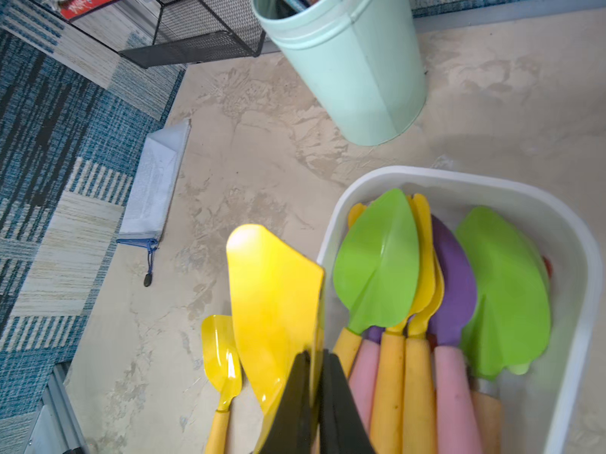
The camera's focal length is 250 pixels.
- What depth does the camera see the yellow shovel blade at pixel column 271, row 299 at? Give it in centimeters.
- About 11.6 cm
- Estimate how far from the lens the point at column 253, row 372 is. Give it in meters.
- About 0.132 m
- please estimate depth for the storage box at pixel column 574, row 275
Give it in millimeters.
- About 141 mm
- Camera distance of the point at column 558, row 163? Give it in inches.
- About 7.7 in
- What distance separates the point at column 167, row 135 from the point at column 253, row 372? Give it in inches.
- About 22.0 in
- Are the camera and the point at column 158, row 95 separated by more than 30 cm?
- Yes
